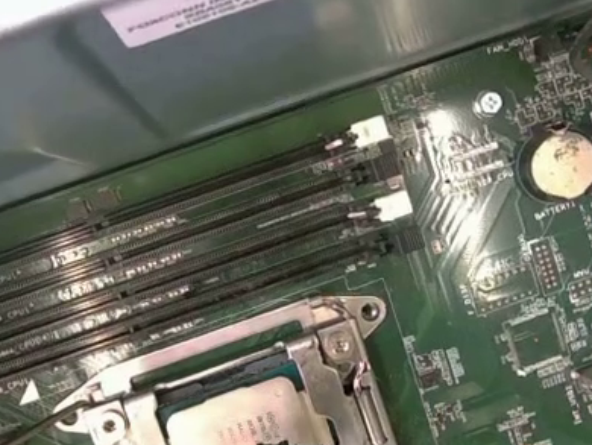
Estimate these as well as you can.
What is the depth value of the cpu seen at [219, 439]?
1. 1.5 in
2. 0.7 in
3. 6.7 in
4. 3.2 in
3.
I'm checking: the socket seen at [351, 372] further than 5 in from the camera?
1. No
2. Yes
2.
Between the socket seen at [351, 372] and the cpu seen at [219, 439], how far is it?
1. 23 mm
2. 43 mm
2.
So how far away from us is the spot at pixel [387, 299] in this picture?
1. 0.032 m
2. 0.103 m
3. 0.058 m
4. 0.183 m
4.
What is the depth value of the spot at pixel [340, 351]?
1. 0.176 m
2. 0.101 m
1.
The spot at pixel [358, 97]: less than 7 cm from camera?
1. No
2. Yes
1.
